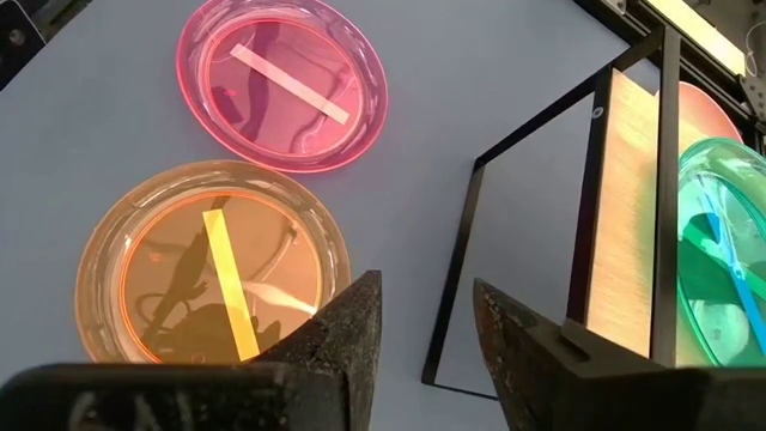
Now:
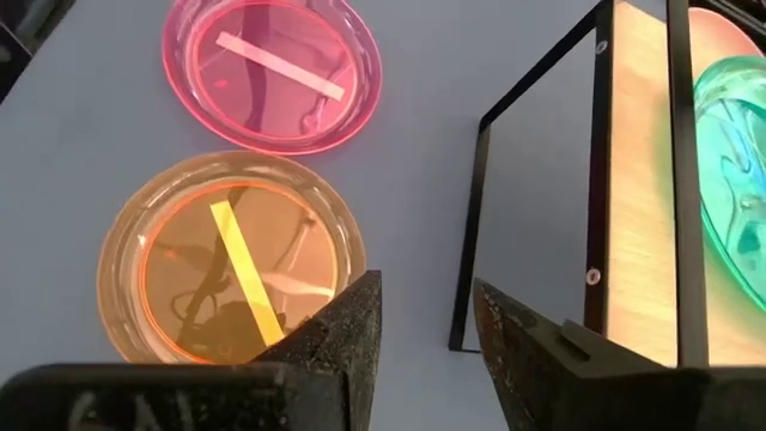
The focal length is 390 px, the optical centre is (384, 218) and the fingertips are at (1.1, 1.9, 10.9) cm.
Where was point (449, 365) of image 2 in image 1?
[422, 397]
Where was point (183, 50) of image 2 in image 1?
[198, 57]
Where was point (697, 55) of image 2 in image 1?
[682, 130]
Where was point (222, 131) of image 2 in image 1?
[224, 139]
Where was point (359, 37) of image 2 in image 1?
[370, 67]
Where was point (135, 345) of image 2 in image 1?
[107, 348]
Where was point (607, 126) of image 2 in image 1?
[598, 183]
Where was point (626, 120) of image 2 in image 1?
[614, 183]
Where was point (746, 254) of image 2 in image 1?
[712, 322]
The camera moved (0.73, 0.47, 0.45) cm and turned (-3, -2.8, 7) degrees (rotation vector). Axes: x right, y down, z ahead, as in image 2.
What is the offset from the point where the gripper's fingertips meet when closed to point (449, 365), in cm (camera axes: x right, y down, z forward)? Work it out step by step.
Same point in image 1: (422, 397)
Lens distortion: small, but the point shifts too little to triangulate reliably
Depth ≈ 27.8 cm
Right of the camera = (x − centre x) × depth ÷ focal length = (449 − 384) × 27.8 ÷ 390 = 4.6 cm
Down from the camera = (y − centre y) × depth ÷ focal length = (365 − 218) × 27.8 ÷ 390 = 10.5 cm
From the fingertips = (right, down, depth) − fingertips = (4.6, 10.5, 27.8) − (1.1, 1.9, 10.9) = (3.5, 8.6, 16.9) cm
Between the fingers? no
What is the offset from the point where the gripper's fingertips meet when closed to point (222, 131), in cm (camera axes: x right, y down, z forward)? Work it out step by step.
Same point in image 1: (224, 139)
Lens distortion: small
Without the rotation = (224, 139) rotated by (3, 2.8, -7) degrees = (235, 138)
Shift in x = 235 − 222 = 13 px
Pixels from centre = 235 − 384 = -149 px
Depth = (focal length × move right − pixels from centre × move ahead) ÷ shift = (390 × 0.73 − (-149) × 0.45) ÷ 13 = (284.7 − (-67.05)) ÷ 13 = 351.75 ÷ 13 = 27.1 cm
Right of the camera ≈ -11.4 cm
Down from the camera ≈ -6.1 cm
From the fingertips = (right, down, depth) − fingertips = (-11.4, -6.1, 27.1) − (1.1, 1.9, 10.9) = (-12.5, -8.0, 16.2) cm
Between the fingers? no
